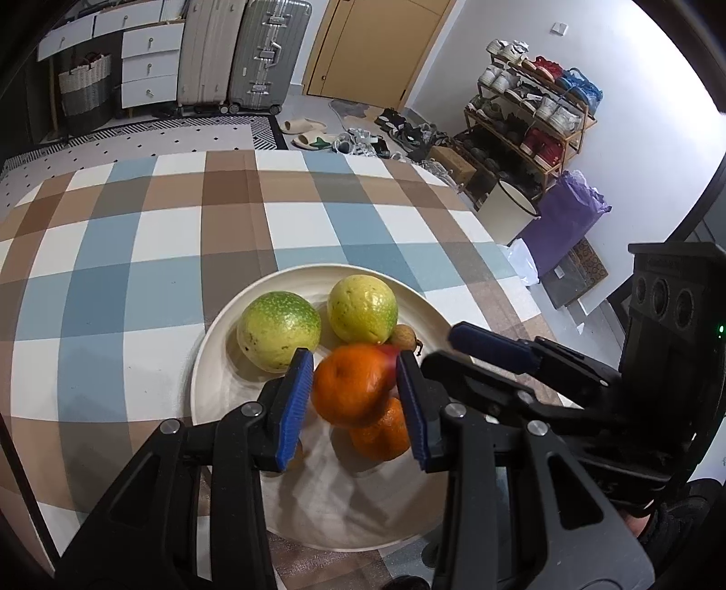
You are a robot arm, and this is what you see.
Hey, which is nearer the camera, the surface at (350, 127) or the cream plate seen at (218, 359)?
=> The cream plate seen at (218, 359), it seems.
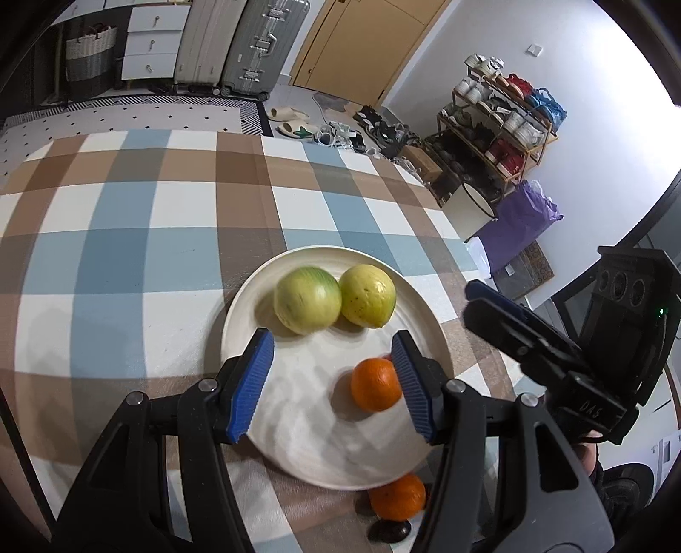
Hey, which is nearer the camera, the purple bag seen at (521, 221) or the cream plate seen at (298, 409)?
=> The cream plate, it seems.
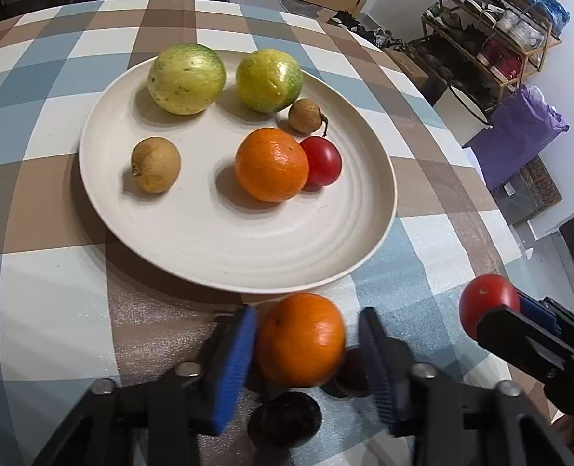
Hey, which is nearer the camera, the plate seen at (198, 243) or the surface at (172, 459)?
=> The surface at (172, 459), it seems.
